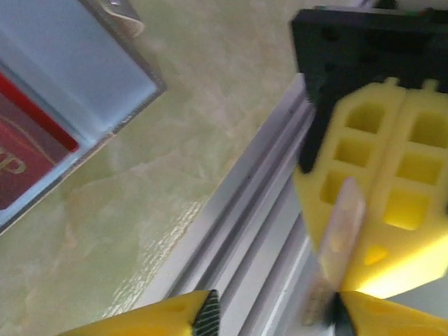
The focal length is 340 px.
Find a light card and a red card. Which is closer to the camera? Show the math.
Light card: at (340, 231), depth ≈ 8.6 cm
Red card: at (17, 157), depth ≈ 17.8 cm
Compare the depths: 8.6 < 17.8
Answer: light card
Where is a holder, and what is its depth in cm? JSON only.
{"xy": [91, 67], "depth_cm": 21.4}
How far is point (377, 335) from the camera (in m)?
0.065
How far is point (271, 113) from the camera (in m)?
0.325
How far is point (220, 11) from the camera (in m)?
0.305
